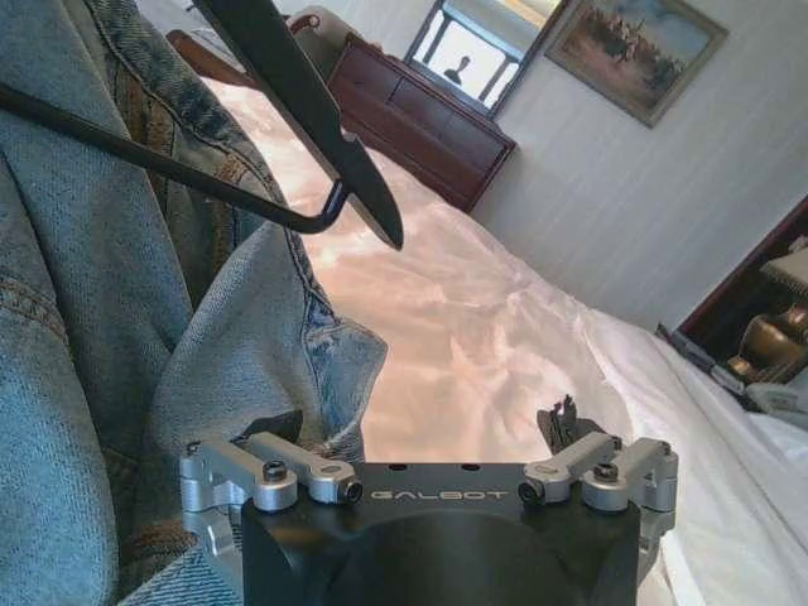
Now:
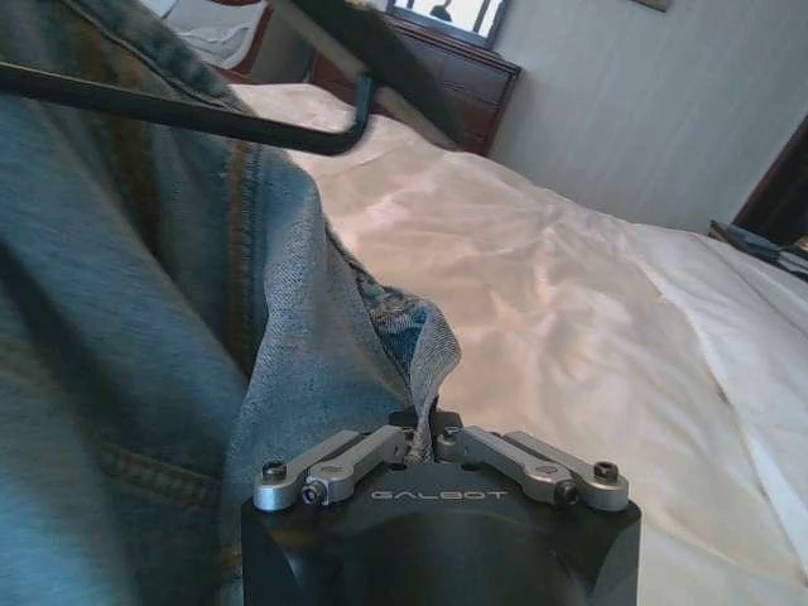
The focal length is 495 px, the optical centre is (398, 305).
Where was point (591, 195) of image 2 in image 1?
[556, 275]
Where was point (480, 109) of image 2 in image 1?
[471, 171]
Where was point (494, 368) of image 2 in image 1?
[441, 410]
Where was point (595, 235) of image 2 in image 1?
[555, 310]
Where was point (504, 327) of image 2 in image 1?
[458, 374]
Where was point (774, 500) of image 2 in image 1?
[676, 588]
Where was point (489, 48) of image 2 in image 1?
[490, 118]
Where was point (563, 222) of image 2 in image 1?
[528, 292]
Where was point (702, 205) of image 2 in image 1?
[654, 307]
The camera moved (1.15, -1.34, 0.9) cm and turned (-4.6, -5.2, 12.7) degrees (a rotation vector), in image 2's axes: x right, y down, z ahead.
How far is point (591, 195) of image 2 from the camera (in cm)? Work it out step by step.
Same point in image 1: (556, 275)
Lens distortion: small
With the camera's turn undone = (556, 275) rotated by (4.6, 5.2, -12.7) degrees = (593, 193)
Parallax in x = 593 - 591 = 2 px, too small to triangulate
Depth by eye ≈ 319.0 cm
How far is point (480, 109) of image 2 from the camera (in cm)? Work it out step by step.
Same point in image 1: (471, 171)
Lens distortion: small
With the camera's turn undone = (471, 171) rotated by (4.6, 5.2, -12.7) degrees = (483, 107)
Parallax in x = 483 - 480 = 3 px, too small to triangulate
Depth by eye ≈ 270.4 cm
